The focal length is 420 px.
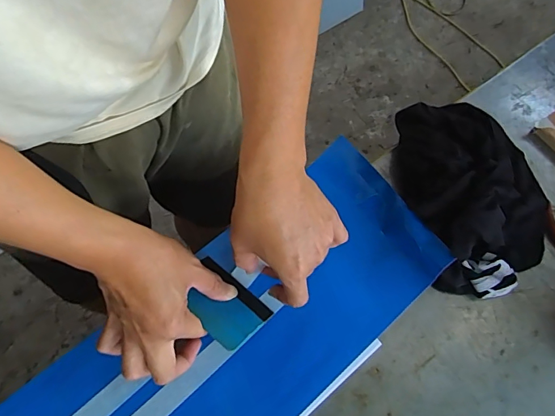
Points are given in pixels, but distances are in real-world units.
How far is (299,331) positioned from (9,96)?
1.096 feet

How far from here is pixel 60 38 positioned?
28.9 cm

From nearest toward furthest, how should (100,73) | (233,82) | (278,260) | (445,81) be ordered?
1. (100,73)
2. (278,260)
3. (233,82)
4. (445,81)

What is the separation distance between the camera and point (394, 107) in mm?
1437

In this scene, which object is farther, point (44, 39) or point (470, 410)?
point (470, 410)

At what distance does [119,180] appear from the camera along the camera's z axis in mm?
494

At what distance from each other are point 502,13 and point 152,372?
185.0cm

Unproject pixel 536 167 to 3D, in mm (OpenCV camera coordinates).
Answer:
(330, -52, 508)

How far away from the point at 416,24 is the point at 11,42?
1.609 meters

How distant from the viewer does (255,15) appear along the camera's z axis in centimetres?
30.9

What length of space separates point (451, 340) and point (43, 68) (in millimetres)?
434

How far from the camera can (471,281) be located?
445mm

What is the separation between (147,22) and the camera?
0.309 m

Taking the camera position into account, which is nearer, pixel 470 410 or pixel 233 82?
pixel 470 410

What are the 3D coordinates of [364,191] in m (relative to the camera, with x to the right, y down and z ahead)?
(0.102, -0.019, 0.484)

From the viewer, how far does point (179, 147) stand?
21.37 inches

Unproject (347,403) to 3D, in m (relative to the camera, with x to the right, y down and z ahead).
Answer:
(0.071, 0.195, 0.424)

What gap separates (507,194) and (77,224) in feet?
1.377

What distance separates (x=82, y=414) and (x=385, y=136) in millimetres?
1183

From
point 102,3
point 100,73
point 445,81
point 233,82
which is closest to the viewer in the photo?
point 102,3

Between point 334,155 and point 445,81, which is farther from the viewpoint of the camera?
point 445,81

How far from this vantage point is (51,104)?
30.0 cm

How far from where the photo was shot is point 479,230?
1.333 feet
